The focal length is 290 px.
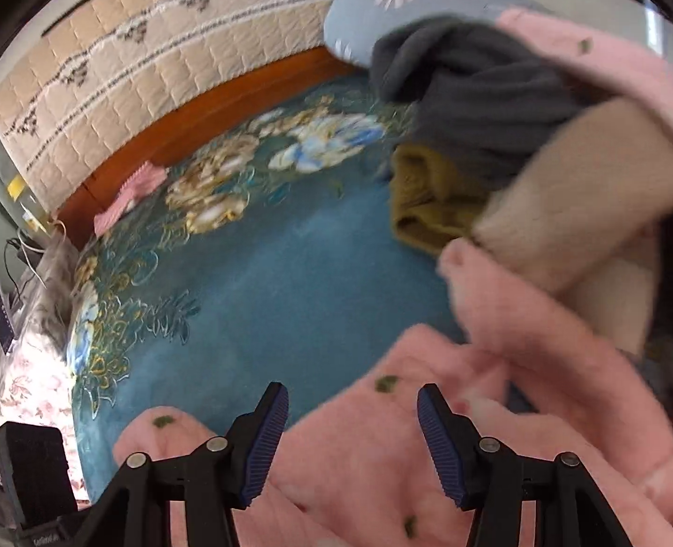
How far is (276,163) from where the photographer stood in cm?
44.2

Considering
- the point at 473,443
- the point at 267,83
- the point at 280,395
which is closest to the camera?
the point at 473,443

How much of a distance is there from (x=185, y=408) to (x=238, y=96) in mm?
744

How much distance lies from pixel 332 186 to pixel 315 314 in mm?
188

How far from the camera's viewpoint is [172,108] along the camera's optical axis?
543mm

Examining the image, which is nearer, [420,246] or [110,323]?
[420,246]

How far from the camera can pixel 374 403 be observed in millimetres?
163

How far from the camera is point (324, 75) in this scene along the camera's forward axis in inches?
28.82

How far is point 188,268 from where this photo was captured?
1.054 ft

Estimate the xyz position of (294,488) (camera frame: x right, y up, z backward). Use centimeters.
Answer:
(-2.7, -12.7, -13.6)

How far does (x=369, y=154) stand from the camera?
1.289 feet

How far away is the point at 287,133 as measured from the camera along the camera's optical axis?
1.685 ft

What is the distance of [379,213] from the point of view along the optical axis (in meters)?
0.302

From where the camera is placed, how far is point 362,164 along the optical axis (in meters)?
0.377

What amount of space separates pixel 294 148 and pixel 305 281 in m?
0.303

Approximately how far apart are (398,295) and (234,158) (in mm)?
432

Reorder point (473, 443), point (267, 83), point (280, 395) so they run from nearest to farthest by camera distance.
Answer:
point (473, 443) < point (280, 395) < point (267, 83)

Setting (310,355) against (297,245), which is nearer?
(310,355)

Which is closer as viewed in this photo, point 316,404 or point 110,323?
point 316,404

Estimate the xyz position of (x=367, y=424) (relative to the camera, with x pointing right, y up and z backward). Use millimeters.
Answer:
(18, -90, -155)

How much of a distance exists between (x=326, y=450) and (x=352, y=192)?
278mm

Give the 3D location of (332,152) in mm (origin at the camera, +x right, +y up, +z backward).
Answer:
(-8, 190, -423)

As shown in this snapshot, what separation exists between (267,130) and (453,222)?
1.604 ft
